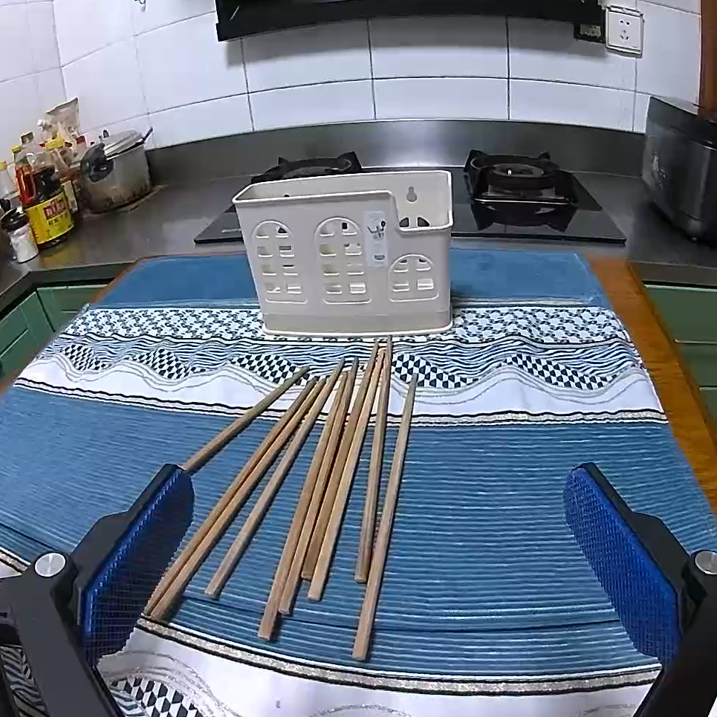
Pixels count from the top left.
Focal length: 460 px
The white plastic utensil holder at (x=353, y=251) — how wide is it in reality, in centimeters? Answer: 18.5 cm
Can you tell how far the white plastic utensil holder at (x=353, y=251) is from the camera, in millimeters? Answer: 396 mm
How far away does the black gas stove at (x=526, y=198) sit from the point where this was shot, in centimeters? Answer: 80.1 cm
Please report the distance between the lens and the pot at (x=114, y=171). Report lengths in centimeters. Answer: 99.2 cm
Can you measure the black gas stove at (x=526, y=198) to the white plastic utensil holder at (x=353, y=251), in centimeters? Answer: 54.2 cm
